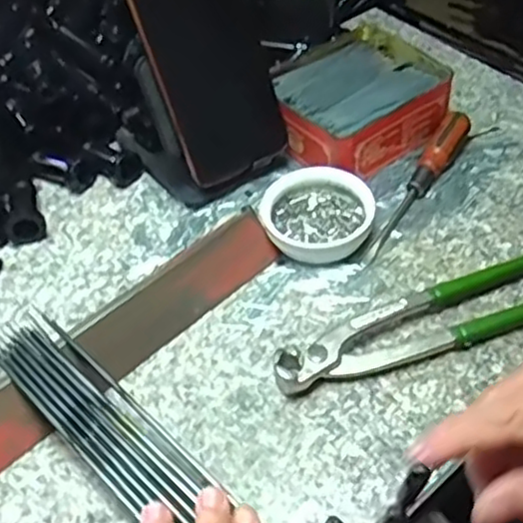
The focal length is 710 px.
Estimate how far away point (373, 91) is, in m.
0.53
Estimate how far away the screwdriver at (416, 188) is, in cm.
49.4
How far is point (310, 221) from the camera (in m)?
0.46
